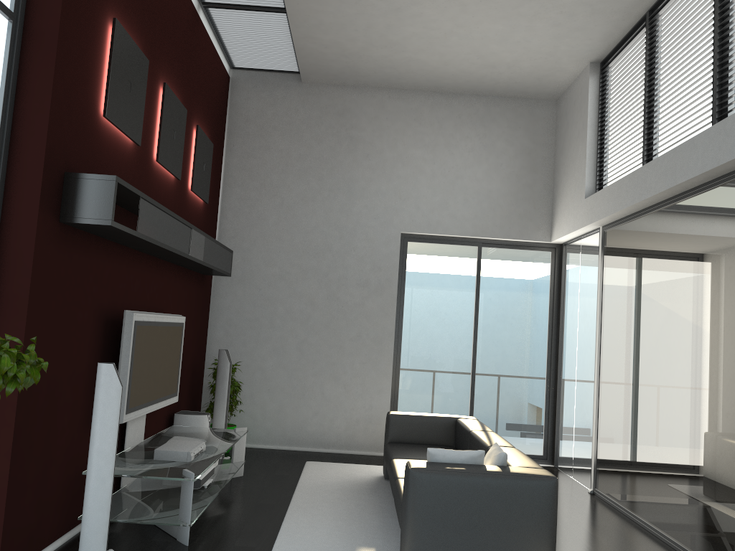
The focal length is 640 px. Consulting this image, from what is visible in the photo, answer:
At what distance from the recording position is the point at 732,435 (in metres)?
4.11

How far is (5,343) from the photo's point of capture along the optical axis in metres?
1.85

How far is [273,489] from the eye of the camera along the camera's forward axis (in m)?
5.68

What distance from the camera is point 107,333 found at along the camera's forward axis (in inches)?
180

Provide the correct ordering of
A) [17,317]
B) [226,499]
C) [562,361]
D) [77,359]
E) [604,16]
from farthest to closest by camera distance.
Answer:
[562,361] → [604,16] → [226,499] → [77,359] → [17,317]

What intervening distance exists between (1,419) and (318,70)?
17.8 feet

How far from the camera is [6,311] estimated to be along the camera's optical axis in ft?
11.3

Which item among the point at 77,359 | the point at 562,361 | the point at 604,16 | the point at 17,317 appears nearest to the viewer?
the point at 17,317

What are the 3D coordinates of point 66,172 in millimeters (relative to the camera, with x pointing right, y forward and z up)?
(-1782, 3767, 609)

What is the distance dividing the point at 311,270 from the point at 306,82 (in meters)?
2.35

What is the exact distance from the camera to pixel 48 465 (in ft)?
12.5

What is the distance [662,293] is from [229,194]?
16.4 feet

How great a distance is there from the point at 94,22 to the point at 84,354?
7.02 ft

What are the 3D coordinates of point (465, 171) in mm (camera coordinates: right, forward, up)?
(1215, 7897, 1296)

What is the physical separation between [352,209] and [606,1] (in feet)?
11.7

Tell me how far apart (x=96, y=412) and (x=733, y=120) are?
4351 mm

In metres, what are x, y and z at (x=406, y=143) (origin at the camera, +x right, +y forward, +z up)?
(0.49, 7.91, 1.65)

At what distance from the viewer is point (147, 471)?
4287 mm

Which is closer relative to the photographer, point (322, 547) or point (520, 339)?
point (322, 547)

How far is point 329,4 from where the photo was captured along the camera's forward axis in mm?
6004

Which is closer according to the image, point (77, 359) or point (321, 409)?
point (77, 359)

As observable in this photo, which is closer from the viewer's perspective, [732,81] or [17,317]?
[17,317]

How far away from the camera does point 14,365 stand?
189 centimetres
